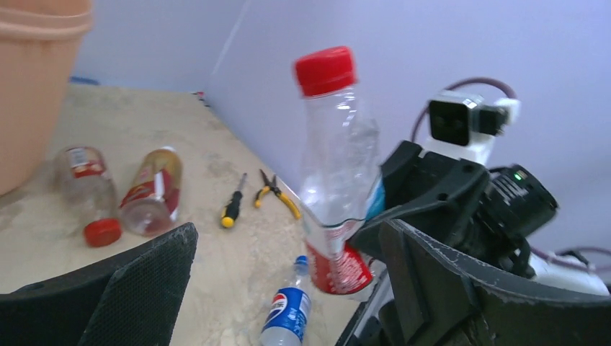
- Is the gap between the fingertips and the red cap at (325, 75) smaller than 6 inches? Answer yes or no.
= yes
- how much left or right till im lined up with the bottle at (283, 331)
[inches]
= 1.0 left
- Which way must you shift to be aligned with the yellow-and-black screwdriver at (230, 214): left or right?
= left
- Teleop check — nudging the hand 3 inches forward, would it still be short of the bottle at (283, 331)? Answer yes or no.
= no
- Report the distance the yellow-and-black screwdriver at (230, 214) lies ahead of the fingertips along the gripper's heading. [inches] Just the number.
= 9.2
